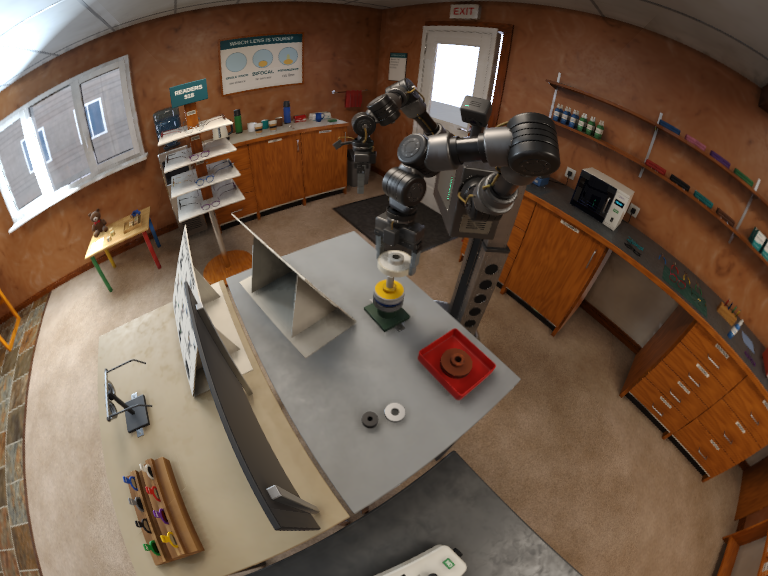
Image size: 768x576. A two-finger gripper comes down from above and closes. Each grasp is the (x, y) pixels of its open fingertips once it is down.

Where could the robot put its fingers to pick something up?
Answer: [[356, 420], [383, 421]]

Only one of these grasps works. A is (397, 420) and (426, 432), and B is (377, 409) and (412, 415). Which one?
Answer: B

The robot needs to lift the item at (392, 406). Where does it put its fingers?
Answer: [[379, 409], [409, 416]]

